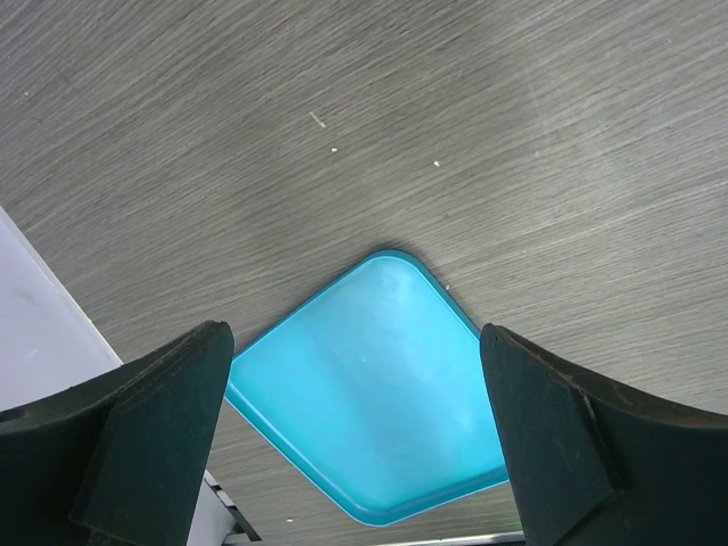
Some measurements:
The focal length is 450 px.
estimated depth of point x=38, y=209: 307 mm
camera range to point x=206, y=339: 125 mm
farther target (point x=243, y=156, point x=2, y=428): point x=243, y=156
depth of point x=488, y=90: 211 mm
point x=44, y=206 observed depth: 303 mm
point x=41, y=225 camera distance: 312 mm
